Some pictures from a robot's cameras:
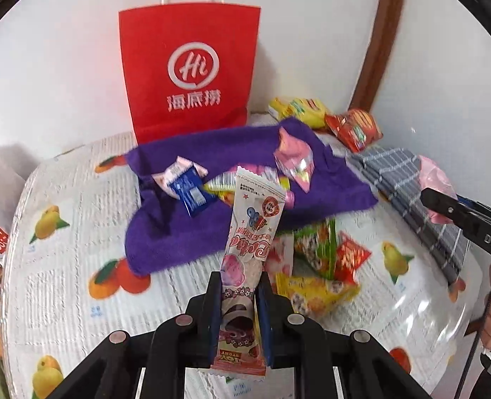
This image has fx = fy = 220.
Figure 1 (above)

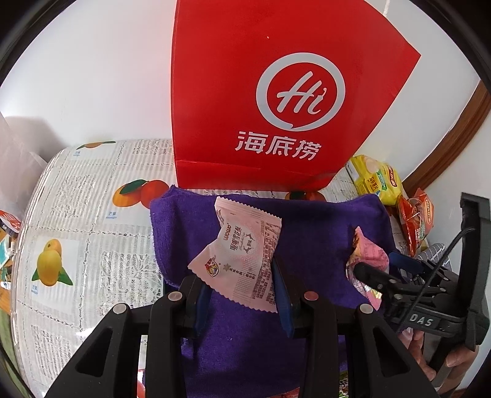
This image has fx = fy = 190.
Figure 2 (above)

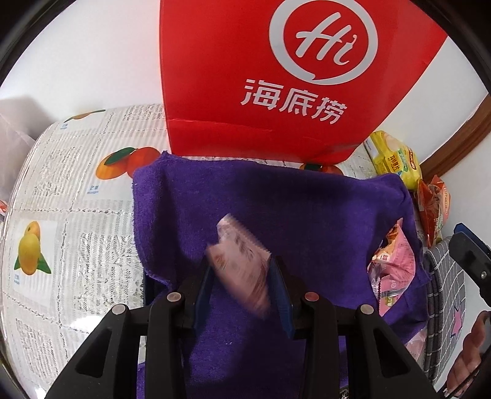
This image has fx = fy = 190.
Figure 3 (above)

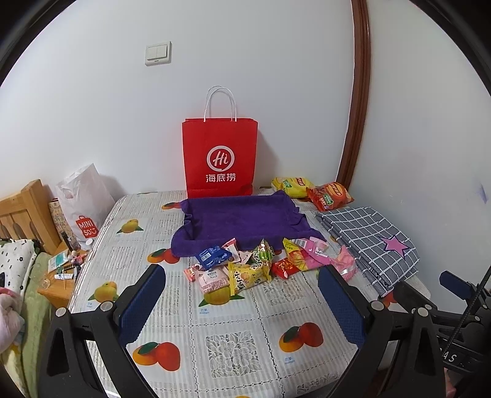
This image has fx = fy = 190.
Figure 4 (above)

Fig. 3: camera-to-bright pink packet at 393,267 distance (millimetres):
143
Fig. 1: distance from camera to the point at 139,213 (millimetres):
227
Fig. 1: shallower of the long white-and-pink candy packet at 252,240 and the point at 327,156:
long white-and-pink candy packet at 252,240
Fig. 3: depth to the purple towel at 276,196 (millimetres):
177
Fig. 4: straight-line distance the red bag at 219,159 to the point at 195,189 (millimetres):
132
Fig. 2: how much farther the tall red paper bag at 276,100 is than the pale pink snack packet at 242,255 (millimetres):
31
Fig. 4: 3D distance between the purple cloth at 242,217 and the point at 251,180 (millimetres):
143
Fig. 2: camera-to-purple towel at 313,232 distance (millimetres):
241
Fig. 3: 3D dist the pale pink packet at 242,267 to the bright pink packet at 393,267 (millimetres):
156
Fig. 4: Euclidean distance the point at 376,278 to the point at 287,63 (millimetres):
731
